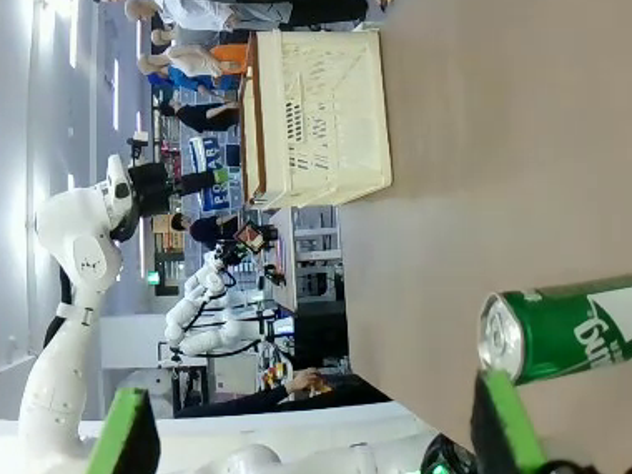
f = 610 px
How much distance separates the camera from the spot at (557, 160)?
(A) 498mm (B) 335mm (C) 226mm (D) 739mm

A

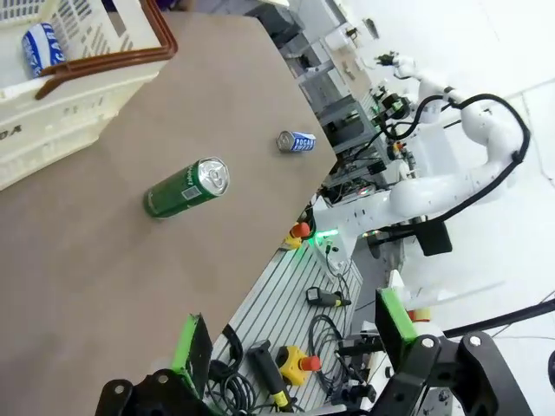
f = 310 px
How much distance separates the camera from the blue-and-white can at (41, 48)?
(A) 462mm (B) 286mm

B

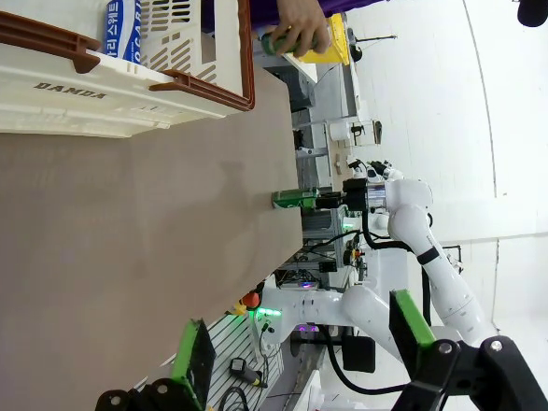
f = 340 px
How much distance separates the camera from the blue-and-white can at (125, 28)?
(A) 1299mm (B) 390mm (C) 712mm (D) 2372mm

B

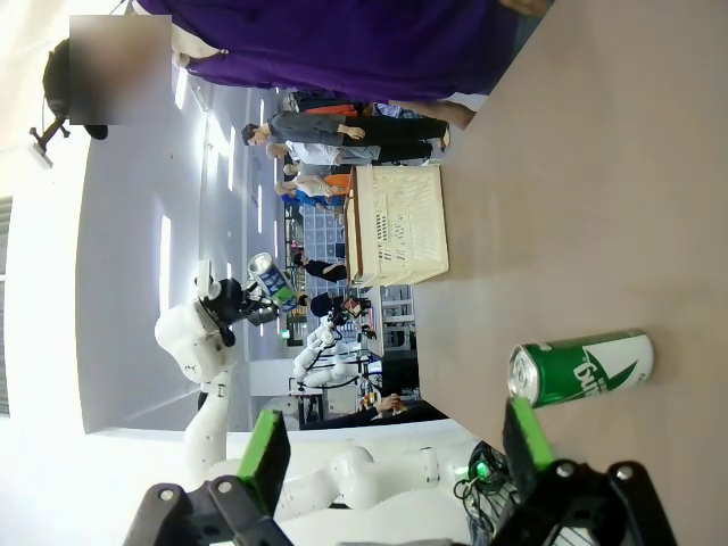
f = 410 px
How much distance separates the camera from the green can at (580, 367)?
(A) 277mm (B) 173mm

A

